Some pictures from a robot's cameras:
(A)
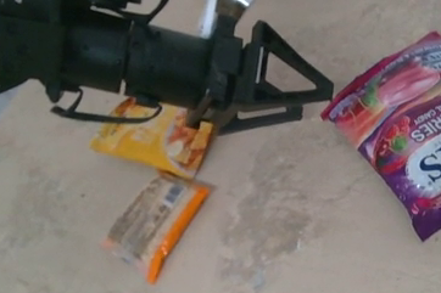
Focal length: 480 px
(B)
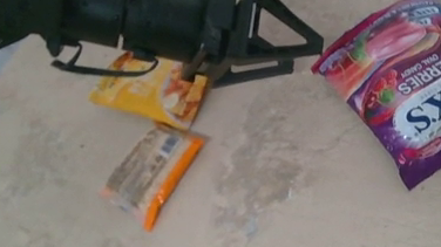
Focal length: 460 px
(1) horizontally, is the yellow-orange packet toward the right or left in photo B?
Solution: Left.
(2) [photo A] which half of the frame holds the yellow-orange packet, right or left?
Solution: Left.
